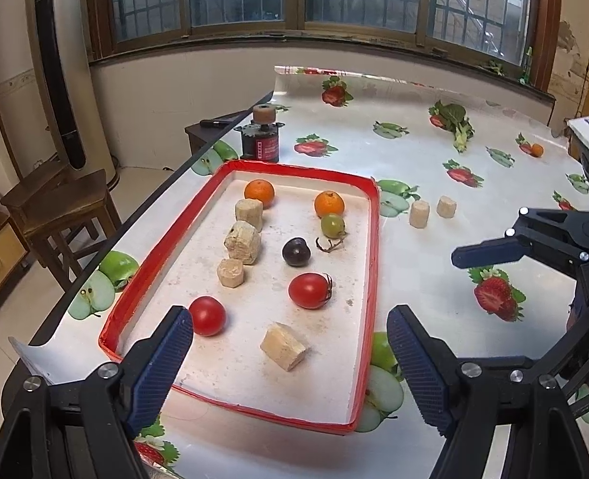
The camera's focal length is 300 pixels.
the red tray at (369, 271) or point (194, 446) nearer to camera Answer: point (194, 446)
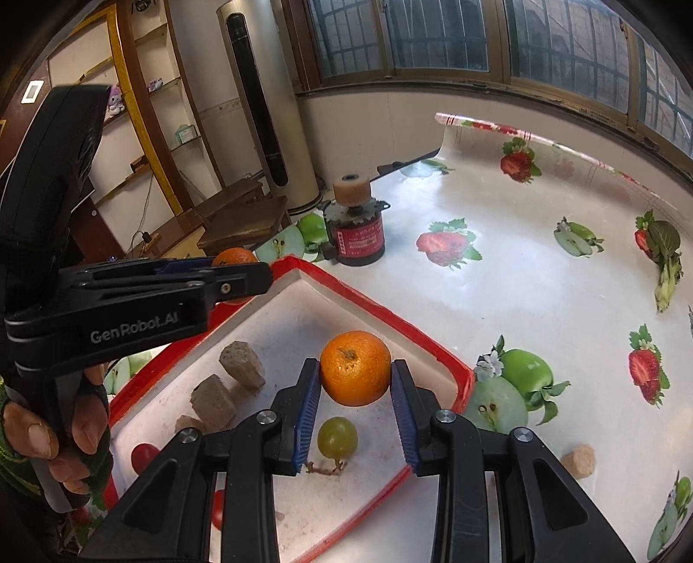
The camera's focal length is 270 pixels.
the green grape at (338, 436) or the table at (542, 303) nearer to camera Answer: green grape
